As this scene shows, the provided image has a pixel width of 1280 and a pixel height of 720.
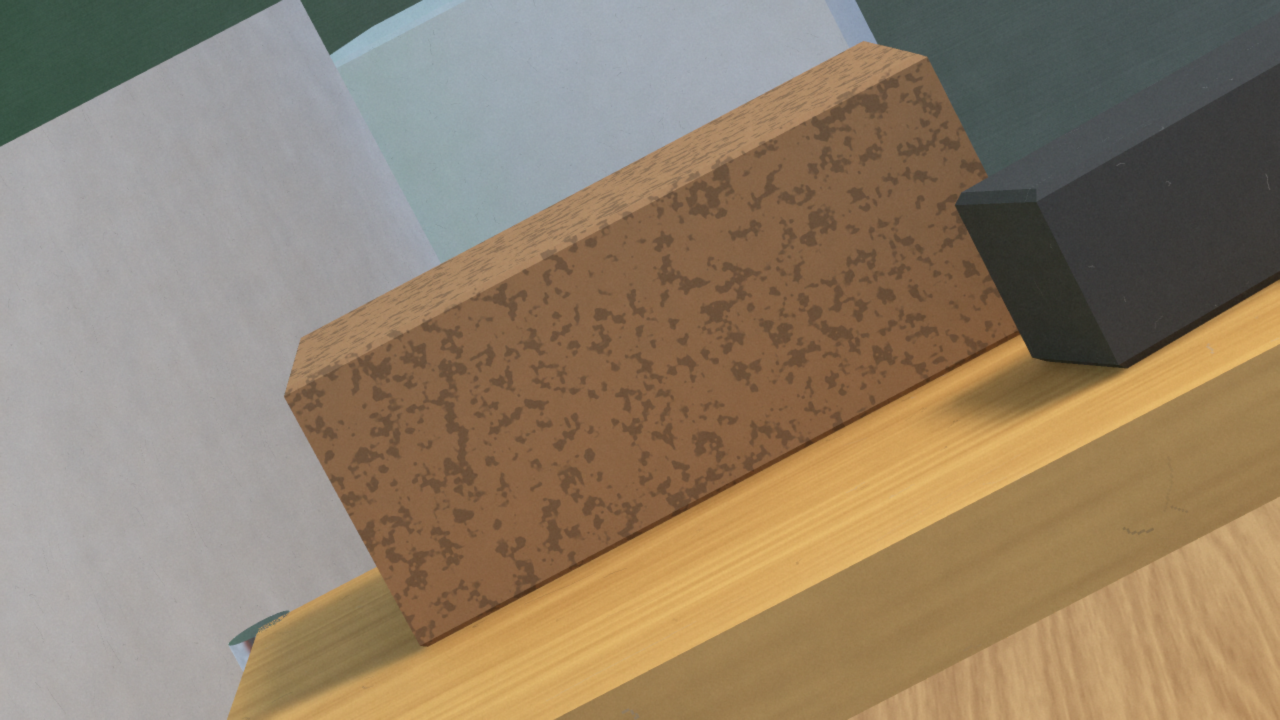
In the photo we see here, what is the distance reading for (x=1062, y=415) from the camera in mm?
393

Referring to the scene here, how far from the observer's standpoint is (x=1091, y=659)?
3.586 ft

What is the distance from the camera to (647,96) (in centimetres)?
224.1

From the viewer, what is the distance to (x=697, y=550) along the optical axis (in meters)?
0.423

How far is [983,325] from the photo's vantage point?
17.66 inches

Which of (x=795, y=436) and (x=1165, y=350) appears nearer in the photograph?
(x=1165, y=350)

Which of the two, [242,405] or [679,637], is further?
[242,405]

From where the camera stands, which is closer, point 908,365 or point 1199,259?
point 1199,259

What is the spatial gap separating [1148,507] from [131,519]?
98.8cm

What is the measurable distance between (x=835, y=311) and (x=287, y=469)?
1157mm

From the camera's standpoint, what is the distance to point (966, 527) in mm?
376

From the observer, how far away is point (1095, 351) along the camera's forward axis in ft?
1.322

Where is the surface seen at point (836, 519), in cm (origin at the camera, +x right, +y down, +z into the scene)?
(2.4, 1.9, 40.1)

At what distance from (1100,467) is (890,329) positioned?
0.251 ft

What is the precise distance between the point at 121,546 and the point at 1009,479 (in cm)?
95.7

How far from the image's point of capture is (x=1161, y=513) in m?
0.376

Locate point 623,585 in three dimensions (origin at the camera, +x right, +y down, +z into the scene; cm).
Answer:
(-0.2, 2.9, 42.5)
